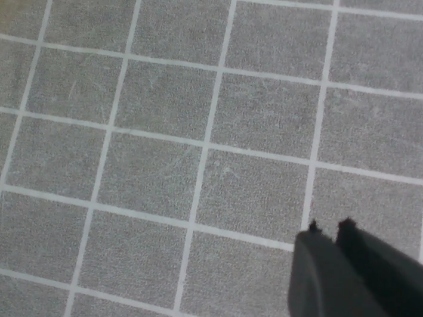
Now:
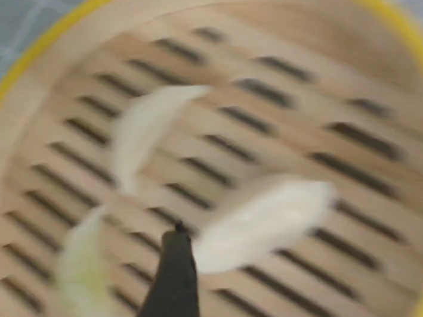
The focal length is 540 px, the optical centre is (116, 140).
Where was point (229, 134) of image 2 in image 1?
out of view
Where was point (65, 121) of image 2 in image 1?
out of view
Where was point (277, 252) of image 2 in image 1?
out of view
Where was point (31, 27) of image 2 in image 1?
out of view
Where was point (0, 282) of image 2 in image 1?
out of view
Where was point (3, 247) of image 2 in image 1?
out of view
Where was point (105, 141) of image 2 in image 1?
out of view
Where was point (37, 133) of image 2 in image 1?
out of view
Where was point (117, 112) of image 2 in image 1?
out of view
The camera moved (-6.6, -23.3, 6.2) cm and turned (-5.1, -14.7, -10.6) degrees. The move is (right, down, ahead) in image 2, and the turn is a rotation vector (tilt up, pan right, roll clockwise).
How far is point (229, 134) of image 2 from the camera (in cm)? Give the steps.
In image 1: out of view, so can't triangulate
Depth ≈ 25.8 cm
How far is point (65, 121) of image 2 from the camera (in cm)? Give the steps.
In image 1: out of view, so can't triangulate
Depth ≈ 29.0 cm
